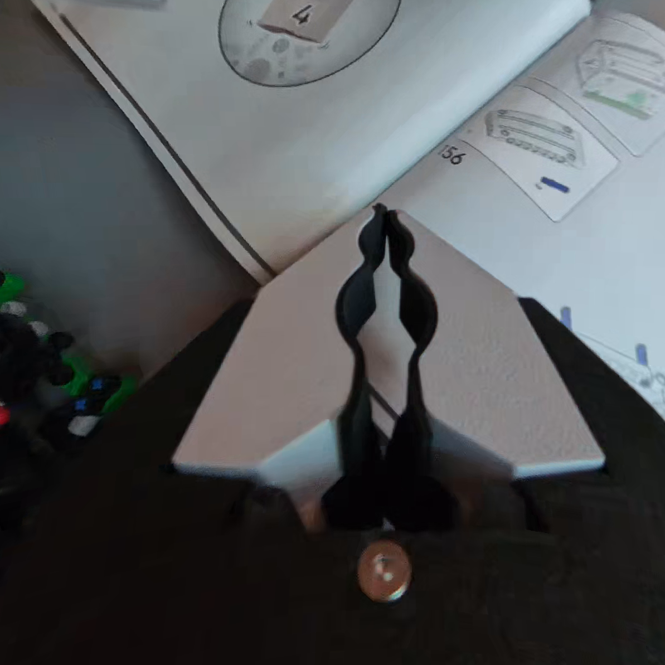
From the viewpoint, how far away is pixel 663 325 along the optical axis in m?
0.148

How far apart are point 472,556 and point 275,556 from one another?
0.073 feet

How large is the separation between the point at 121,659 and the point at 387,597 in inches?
1.04

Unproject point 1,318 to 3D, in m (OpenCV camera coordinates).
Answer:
(-0.105, -0.007, 0.163)

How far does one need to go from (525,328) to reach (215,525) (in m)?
0.061

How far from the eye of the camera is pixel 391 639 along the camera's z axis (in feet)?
0.163

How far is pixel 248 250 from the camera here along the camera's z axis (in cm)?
17.2

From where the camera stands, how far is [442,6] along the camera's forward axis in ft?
0.524

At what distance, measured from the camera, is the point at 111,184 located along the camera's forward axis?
0.203 metres

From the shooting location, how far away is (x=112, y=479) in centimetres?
7.1

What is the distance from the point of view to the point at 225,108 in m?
0.185

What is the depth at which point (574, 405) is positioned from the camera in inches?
2.78

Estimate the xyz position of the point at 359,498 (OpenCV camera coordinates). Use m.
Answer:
(0.011, 0.056, 0.169)

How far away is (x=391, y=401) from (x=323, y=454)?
9.1cm

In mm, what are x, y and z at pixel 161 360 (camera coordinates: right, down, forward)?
(-65, 8, 192)

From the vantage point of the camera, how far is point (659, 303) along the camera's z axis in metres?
0.147
